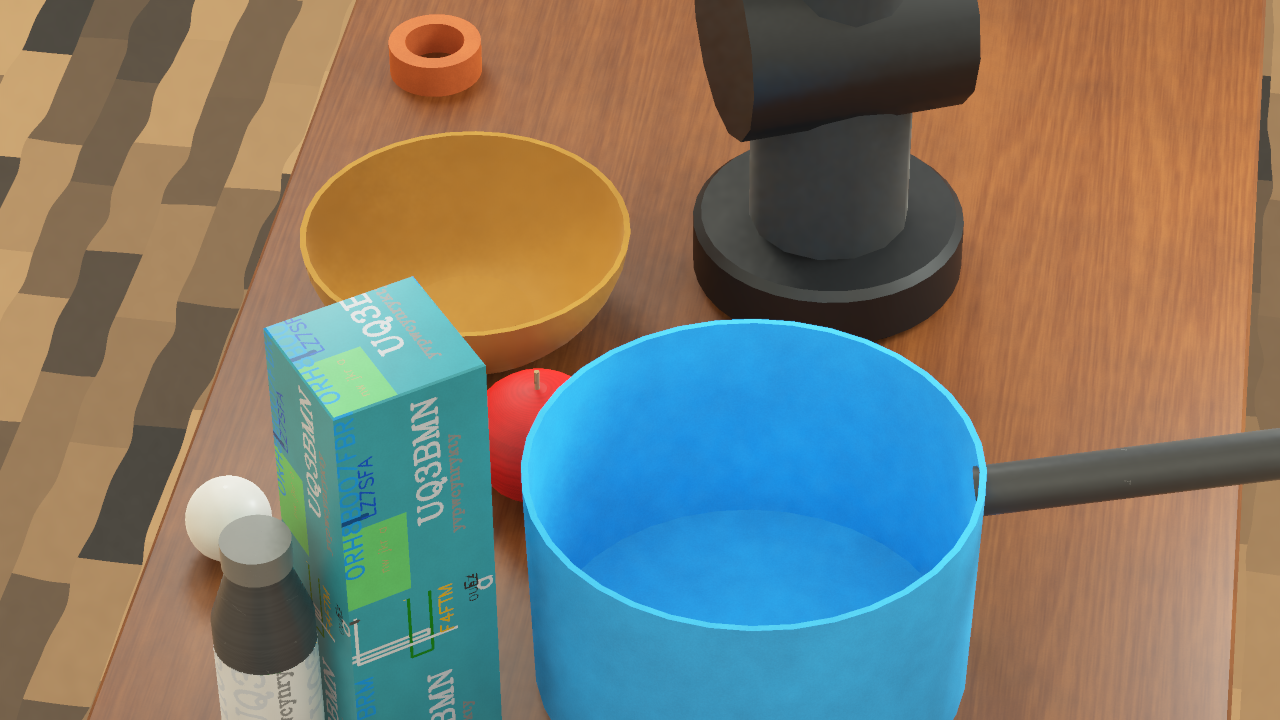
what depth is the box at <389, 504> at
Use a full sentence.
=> The camera is separated from the box at <389, 504> by 1.50 m.
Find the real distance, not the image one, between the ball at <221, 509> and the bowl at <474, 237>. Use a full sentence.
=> The ball at <221, 509> and the bowl at <474, 237> sit about 0.25 m from each other.
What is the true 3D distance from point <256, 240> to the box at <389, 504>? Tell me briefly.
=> Straight-line distance, point <256, 240> to the box at <389, 504>: 1.83 m.
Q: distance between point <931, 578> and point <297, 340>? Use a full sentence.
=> A straight line from point <931, 578> to point <297, 340> would be 0.28 m long.
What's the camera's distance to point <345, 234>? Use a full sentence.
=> The depth at point <345, 234> is 1.85 m.
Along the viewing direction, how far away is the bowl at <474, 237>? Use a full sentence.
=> In camera coordinates, the bowl at <474, 237> has a depth of 1.88 m.
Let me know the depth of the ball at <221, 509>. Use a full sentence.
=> Seen from the camera, the ball at <221, 509> lies at a depth of 1.69 m.
